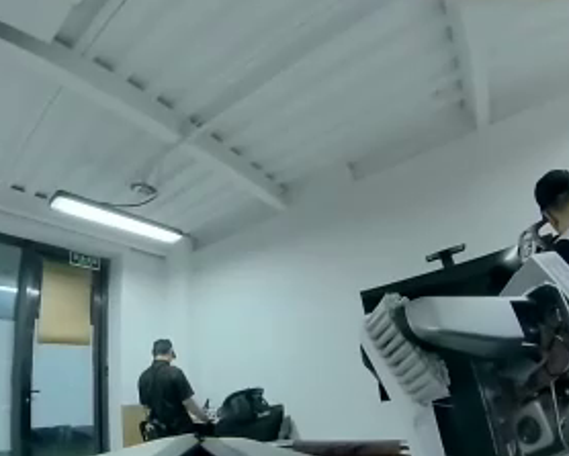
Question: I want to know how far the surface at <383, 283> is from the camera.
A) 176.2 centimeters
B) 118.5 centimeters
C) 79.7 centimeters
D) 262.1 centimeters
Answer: D)

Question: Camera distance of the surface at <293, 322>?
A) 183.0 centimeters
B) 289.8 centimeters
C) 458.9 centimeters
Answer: B)

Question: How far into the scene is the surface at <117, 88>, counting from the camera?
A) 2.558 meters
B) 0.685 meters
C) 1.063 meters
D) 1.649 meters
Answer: D)

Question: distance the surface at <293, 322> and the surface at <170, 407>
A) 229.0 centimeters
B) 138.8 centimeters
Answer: B)

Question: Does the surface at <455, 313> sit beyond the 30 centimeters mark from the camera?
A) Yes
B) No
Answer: B)

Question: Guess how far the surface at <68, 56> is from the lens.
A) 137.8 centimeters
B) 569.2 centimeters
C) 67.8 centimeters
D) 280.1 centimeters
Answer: A)

